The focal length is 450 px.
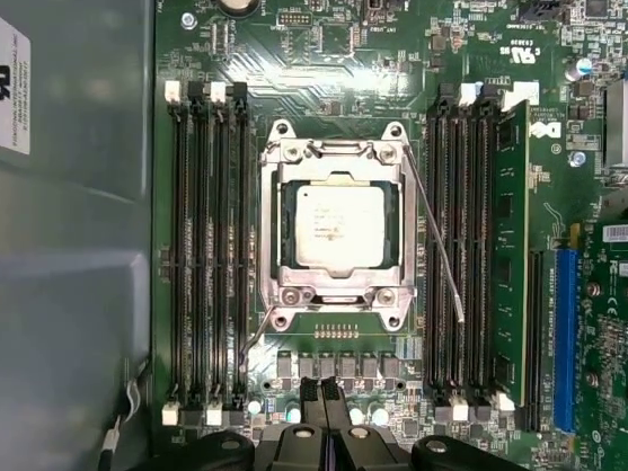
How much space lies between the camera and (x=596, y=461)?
20.6 centimetres

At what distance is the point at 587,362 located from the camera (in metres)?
0.210

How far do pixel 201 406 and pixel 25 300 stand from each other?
10.7 centimetres

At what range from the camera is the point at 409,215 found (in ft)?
0.739

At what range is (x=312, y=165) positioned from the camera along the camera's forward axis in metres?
0.217

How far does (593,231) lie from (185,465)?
20.2 cm

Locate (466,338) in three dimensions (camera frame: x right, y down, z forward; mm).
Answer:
(76, 52, 225)

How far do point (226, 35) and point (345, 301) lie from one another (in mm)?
144

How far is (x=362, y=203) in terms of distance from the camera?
0.714 feet

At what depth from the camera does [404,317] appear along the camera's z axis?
0.737 feet

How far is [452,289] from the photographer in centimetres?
21.7

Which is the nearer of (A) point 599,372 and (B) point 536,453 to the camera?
(A) point 599,372

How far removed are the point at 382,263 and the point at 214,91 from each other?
0.370 feet

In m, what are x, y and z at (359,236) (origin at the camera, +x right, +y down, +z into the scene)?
(0.022, 0.000, 0.217)

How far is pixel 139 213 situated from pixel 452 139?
0.155 metres

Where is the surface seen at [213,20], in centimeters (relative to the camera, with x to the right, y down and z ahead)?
(-5.0, -10.7, 22.2)

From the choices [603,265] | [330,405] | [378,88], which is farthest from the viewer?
[378,88]

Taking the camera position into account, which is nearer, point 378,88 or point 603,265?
point 603,265

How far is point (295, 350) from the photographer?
221 millimetres

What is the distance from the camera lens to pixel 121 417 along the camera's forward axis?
0.186 m

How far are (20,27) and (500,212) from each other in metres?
0.200

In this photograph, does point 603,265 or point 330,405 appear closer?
point 330,405

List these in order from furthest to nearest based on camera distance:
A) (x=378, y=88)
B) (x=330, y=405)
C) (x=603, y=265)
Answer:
1. (x=378, y=88)
2. (x=603, y=265)
3. (x=330, y=405)
